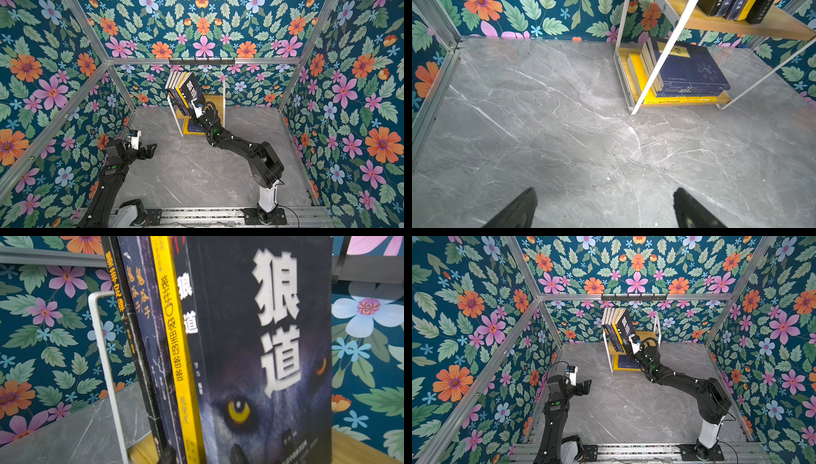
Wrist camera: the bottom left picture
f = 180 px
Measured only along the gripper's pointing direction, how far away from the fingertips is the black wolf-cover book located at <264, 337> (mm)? About 50 millimeters, forward only.
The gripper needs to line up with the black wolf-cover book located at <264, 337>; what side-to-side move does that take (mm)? Best guess: 45 millimeters right.
